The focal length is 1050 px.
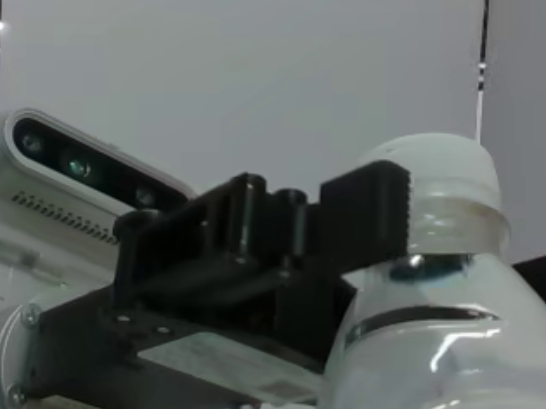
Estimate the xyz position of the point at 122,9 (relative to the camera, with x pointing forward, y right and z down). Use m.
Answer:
(0.816, -0.117, -0.151)

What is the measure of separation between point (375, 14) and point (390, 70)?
47mm

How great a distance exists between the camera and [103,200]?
1.011ft

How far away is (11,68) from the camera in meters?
0.791

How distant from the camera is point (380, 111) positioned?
881mm

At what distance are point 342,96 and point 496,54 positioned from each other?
0.133 meters

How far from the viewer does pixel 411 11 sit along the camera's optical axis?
0.888m

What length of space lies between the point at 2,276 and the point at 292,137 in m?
0.549

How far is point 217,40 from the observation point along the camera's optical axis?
83.9cm

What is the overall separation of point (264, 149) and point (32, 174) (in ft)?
1.845

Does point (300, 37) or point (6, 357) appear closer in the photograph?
point (6, 357)

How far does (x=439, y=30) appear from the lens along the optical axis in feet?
2.940

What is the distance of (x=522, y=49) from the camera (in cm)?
85.2

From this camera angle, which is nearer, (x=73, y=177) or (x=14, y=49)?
(x=73, y=177)

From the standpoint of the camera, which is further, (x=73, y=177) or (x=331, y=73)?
(x=331, y=73)

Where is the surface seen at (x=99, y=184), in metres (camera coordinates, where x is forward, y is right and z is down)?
(0.309, -0.051, -0.006)

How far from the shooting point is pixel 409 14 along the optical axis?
88.8 cm

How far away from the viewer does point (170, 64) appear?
827 millimetres

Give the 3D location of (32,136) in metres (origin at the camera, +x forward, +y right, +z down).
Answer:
(0.297, -0.068, -0.019)

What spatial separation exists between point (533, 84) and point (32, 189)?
607 mm

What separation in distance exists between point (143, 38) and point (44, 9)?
7.8 centimetres
